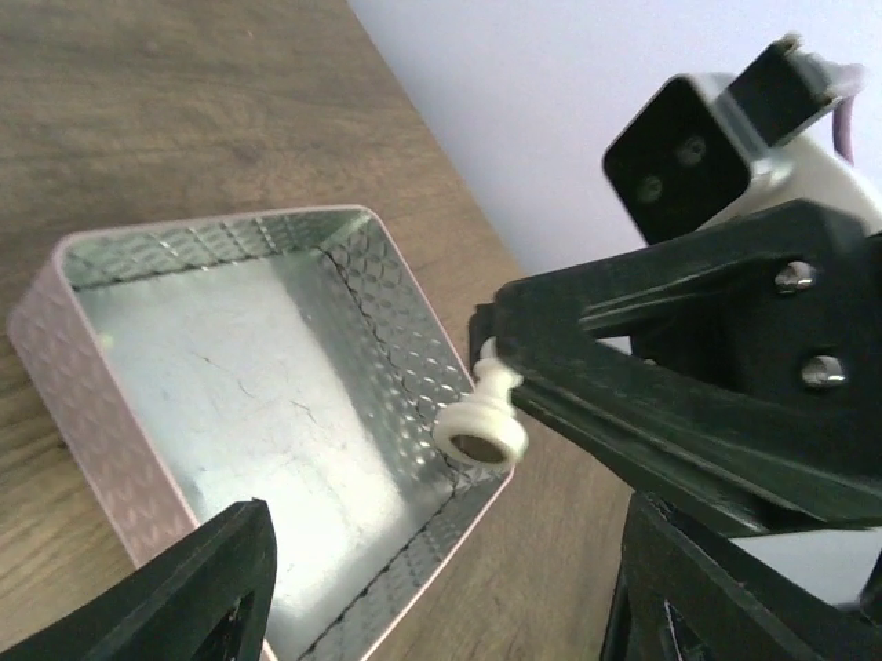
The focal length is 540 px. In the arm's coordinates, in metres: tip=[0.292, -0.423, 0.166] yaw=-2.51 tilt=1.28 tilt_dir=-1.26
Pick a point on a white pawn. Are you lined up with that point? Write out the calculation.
White pawn: pixel (478, 430)
Spot straight below the gripper: (111, 647)
Offset right in the image ≈ -0.010 m (as if seen from straight overhead; perspective puts the point's pixel right of the landing spot)
Offset up in the image ≈ 0.011 m
Image right, in the arm's axes = (cos(yaw), sin(yaw)) = (cos(-2.51), sin(-2.51)) = (-0.807, -0.590)
Image up, in the arm's axes = (-sin(yaw), cos(yaw)) = (0.590, -0.807)
Move = offset right × image right + offset up × image up = -0.010 × (-0.807, -0.590) + 0.011 × (0.590, -0.807) = (0.015, -0.003) m
Target = tip + move = (0.292, -0.423) + (0.015, -0.003) = (0.307, -0.426) m
Length of the move = √(0.015² + (-0.003)²) = 0.015 m
Lined up (within 0.02 m)? 0.015 < 0.02, so yes
